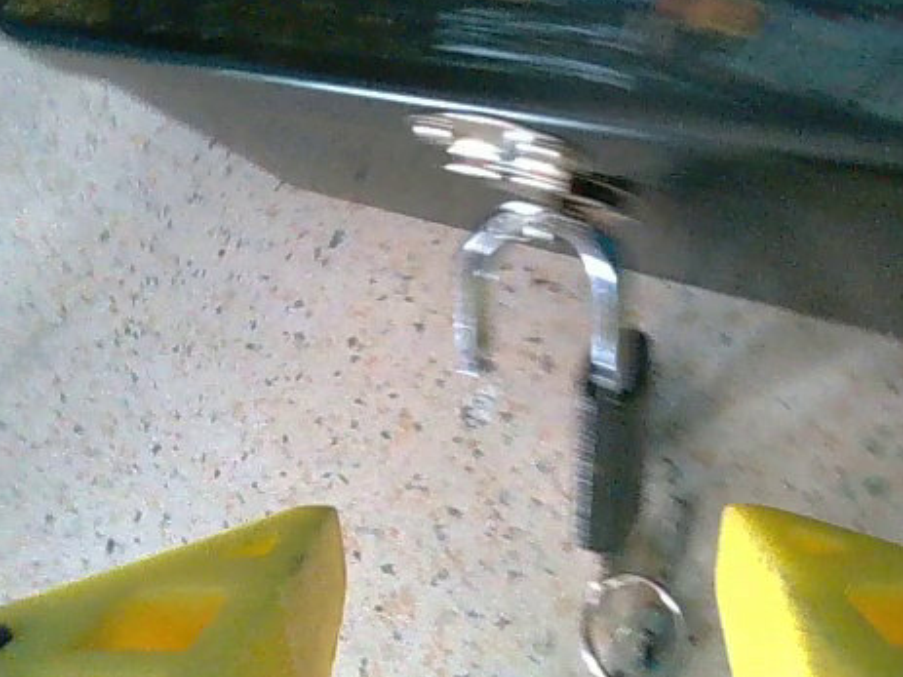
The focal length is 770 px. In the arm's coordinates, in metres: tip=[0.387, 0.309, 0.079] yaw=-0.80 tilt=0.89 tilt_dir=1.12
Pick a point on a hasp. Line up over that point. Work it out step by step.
Hasp: pixel (506, 153)
Going straight down, the gripper lands at: (627, 545)
Error right in the image ~ 0.002 m
Error up in the image ~ 0.047 m
Image right, in the arm's axes = (cos(yaw), sin(yaw)) = (cos(-0.80), sin(-0.80)) = (0.697, -0.717)
Image up, in the arm's axes = (-sin(yaw), cos(yaw)) = (0.717, 0.697)
Move = error right * image right + error up * image up = 0.002 * (0.697, -0.717) + 0.047 * (0.717, 0.697) = (0.035, 0.031) m
Target = tip + move = (0.387, 0.309) + (0.035, 0.031) = (0.422, 0.340) m
Distance to move = sqrt(0.035**2 + 0.031**2) = 0.047 m
Already lined up (within 0.02 m)? 0.047 >= 0.02, so no
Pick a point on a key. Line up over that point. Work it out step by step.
Key: pixel (632, 629)
Going straight down, the gripper lands at: (627, 545)
Error right in the image ~ -0.007 m
Error up in the image ~ -0.016 m
Image right, in the arm's axes = (cos(yaw), sin(yaw)) = (cos(-0.80), sin(-0.80)) = (0.697, -0.717)
Image up, in the arm's axes = (-sin(yaw), cos(yaw)) = (0.717, 0.697)
Move = error right * image right + error up * image up = -0.007 * (0.697, -0.717) + (-0.016) * (0.717, 0.697) = (-0.016, -0.006) m
Target = tip + move = (0.387, 0.309) + (-0.016, -0.006) = (0.371, 0.303) m
Distance to move = sqrt((-0.016)**2 + (-0.006)**2) = 0.017 m
Already lined up (within 0.02 m)? 0.017 < 0.02, so yes
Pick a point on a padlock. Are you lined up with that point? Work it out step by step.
Padlock: pixel (607, 459)
Going straight down, the gripper lands at: (627, 545)
Error right in the image ~ 0.001 m
Error up in the image ~ 0.013 m
Image right, in the arm's axes = (cos(yaw), sin(yaw)) = (cos(-0.80), sin(-0.80)) = (0.697, -0.717)
Image up, in the arm's axes = (-sin(yaw), cos(yaw)) = (0.717, 0.697)
Move = error right * image right + error up * image up = 0.001 * (0.697, -0.717) + 0.013 * (0.717, 0.697) = (0.010, 0.008) m
Target = tip + move = (0.387, 0.309) + (0.010, 0.008) = (0.397, 0.317) m
Distance to move = sqrt(0.010**2 + 0.008**2) = 0.013 m
Lined up (within 0.02 m)? 0.013 < 0.02, so yes
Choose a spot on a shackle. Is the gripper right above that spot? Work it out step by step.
Shackle: pixel (609, 309)
Going straight down, the gripper lands at: (627, 545)
Error right in the image ~ 0.007 m (as if seen from straight overhead; perspective puts the point's pixel left of the landing spot)
Error up in the image ~ 0.033 m
Image right, in the arm's axes = (cos(yaw), sin(yaw)) = (cos(-0.80), sin(-0.80)) = (0.697, -0.717)
Image up, in the arm's axes = (-sin(yaw), cos(yaw)) = (0.717, 0.697)
Move = error right * image right + error up * image up = 0.007 * (0.697, -0.717) + 0.033 * (0.717, 0.697) = (0.029, 0.018) m
Target = tip + move = (0.387, 0.309) + (0.029, 0.018) = (0.416, 0.327) m
Distance to move = sqrt(0.029**2 + 0.018**2) = 0.034 m
Lined up (within 0.02 m)? 0.034 >= 0.02, so no
